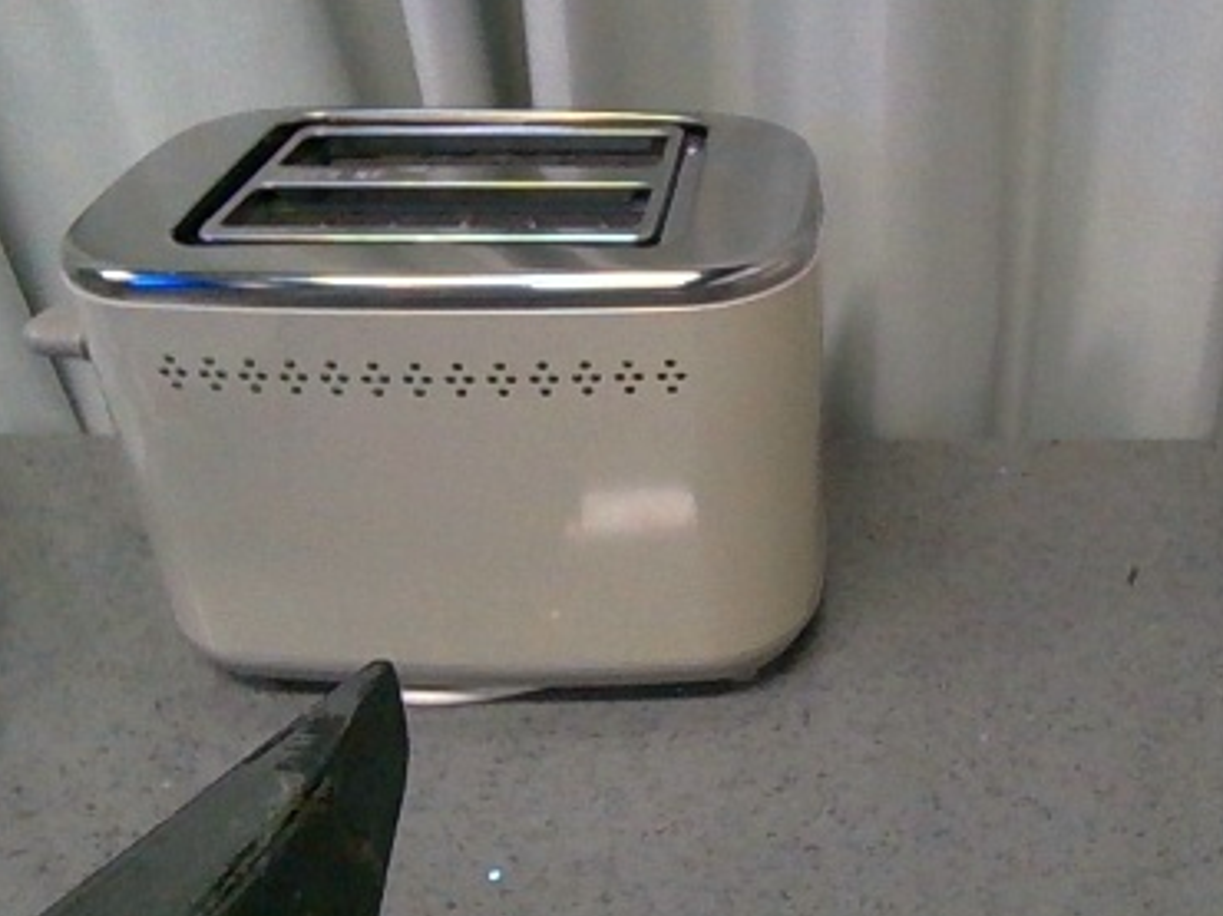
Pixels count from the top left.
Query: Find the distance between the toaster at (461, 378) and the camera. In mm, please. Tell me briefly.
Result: Close to 414 mm.
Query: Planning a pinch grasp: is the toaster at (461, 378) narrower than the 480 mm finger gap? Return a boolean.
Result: True
